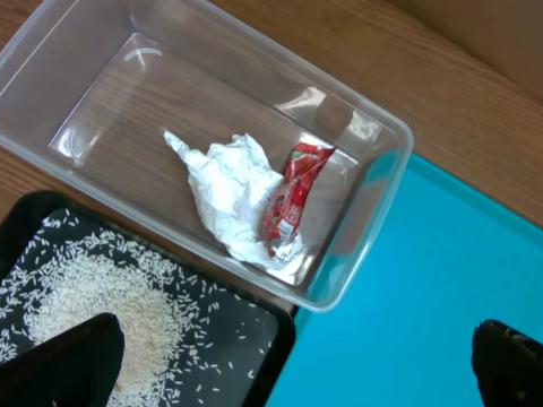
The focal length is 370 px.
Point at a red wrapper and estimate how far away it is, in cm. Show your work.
Position in the image: (310, 156)
Endpoints: (276, 190), (305, 203)
Span in the image = sqrt((305 - 276)^2 + (203 - 190)^2) = 32 px
Actual span: about 3.1 cm
Distance from the camera = focal length * actual span / span in the image = 370 * 3.1 / 32 = 35.8 cm
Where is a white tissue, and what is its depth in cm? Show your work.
Position in the image: (234, 181)
Endpoints: (201, 219), (278, 185)
Span in the image = sqrt((278 - 201)^2 + (219 - 185)^2) = 84 px
Actual span: about 8.3 cm
Distance from the camera = focal length * actual span / span in the image = 370 * 8.3 / 84 = 36.6 cm
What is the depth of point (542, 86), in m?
0.47
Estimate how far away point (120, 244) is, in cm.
35.4
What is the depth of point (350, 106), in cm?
33.5
